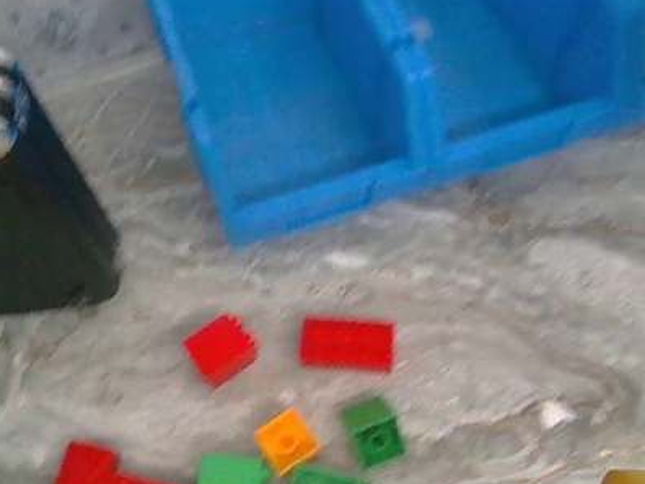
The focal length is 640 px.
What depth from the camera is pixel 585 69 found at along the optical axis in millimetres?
504

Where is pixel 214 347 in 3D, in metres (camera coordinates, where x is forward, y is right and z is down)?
(0.427, -0.074, 0.072)

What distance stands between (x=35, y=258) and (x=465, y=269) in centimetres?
30.3

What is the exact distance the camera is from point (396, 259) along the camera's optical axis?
0.491 meters

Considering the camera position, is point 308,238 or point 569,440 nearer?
point 569,440

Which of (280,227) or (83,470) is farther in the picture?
(280,227)

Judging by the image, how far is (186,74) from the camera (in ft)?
1.434

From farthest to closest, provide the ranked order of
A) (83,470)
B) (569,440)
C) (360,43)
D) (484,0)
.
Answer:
(484,0) > (360,43) > (569,440) > (83,470)

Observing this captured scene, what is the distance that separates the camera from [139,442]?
427 mm

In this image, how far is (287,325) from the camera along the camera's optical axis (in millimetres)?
467

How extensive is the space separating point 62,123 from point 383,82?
29.3cm

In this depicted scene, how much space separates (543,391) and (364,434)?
0.128m

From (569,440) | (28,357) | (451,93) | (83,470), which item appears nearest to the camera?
(83,470)

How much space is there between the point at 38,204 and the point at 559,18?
1.339 ft

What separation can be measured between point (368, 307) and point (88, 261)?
0.201 m

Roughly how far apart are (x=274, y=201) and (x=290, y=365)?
117mm

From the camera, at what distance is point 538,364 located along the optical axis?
452 millimetres

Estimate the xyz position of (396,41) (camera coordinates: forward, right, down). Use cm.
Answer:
(44.5, 4.9, -13.5)

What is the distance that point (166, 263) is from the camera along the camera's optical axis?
493 millimetres

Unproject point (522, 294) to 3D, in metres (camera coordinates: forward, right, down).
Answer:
(0.477, 0.143, 0.038)

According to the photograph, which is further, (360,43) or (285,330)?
(360,43)

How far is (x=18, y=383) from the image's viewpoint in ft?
1.467

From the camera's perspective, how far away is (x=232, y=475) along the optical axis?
387 millimetres
